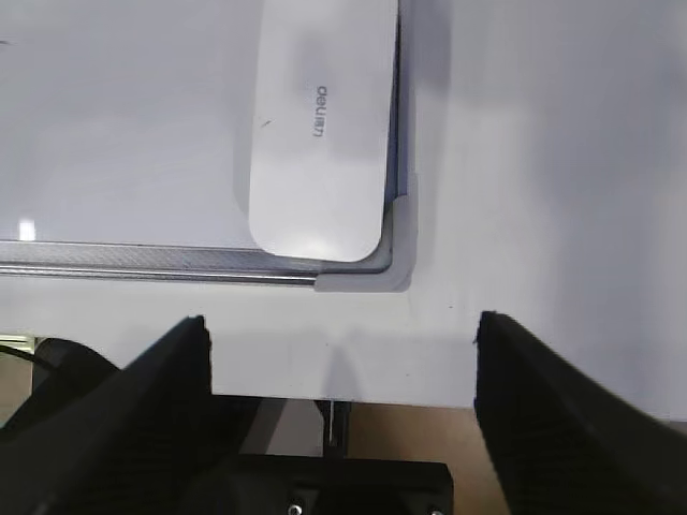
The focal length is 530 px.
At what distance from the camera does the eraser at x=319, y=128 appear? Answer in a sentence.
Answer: Along the camera's viewing axis, the eraser at x=319, y=128 is 24.1 centimeters out.
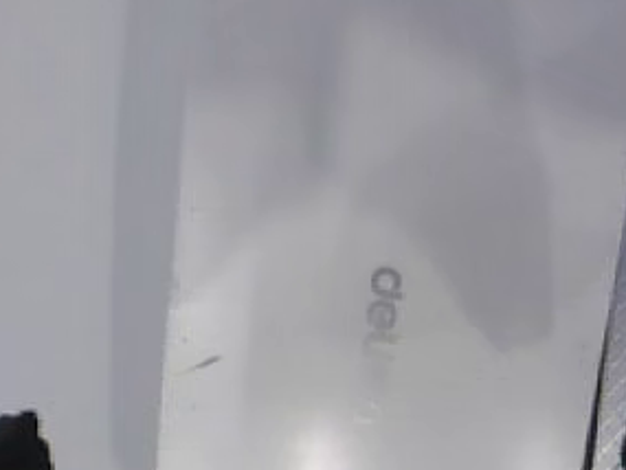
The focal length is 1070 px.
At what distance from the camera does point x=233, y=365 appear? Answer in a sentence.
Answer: Along the camera's viewing axis, point x=233, y=365 is 15.2 centimeters out.
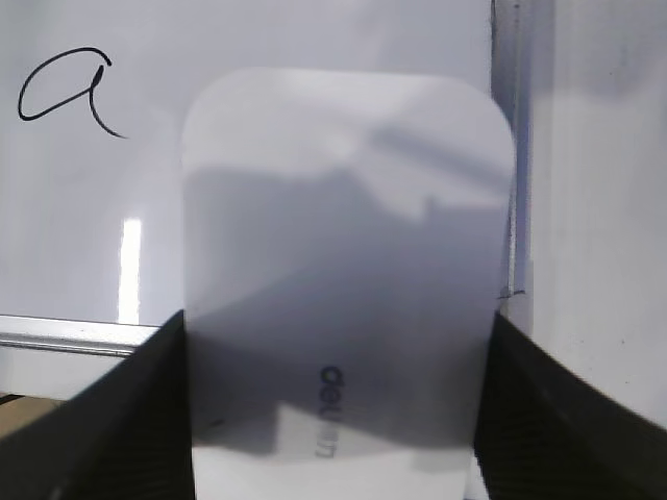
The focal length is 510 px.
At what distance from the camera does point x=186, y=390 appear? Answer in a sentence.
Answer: Along the camera's viewing axis, point x=186, y=390 is 10.6 centimeters out.
